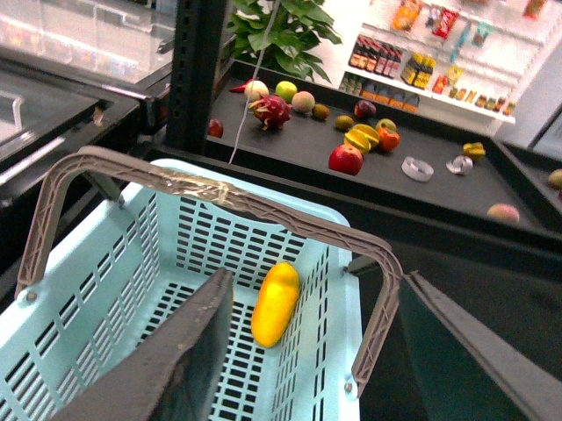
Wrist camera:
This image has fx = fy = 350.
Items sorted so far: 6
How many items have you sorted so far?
6 items

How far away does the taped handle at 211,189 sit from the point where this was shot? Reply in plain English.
The estimated depth of the taped handle at 211,189 from the camera is 0.246 metres.

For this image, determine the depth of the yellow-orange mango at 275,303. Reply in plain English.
Along the camera's viewing axis, the yellow-orange mango at 275,303 is 0.490 metres out.

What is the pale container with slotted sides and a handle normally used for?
Carrying shopping

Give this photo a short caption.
Fruit display in a shop

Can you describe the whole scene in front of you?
A pale slotted basket with a brown handle sits in the foreground, holding a single yellow-orange item. Behind it, various fruits are spread out on a dark surface. Shelves of bottles and packets stand in the background, with a leafy green plant nearby.

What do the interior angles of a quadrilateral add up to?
They add up to 360 degrees.

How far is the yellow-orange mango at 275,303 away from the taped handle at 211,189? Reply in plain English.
The yellow-orange mango at 275,303 and the taped handle at 211,189 are 0.286 metres apart.

